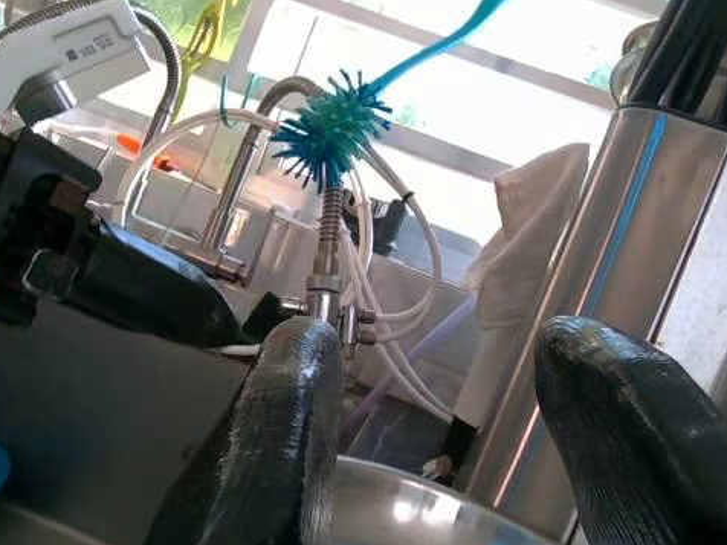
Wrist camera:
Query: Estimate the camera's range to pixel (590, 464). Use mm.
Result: 82 millimeters
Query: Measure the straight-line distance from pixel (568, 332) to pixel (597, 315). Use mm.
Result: 215 millimeters
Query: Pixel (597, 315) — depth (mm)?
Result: 294 millimeters
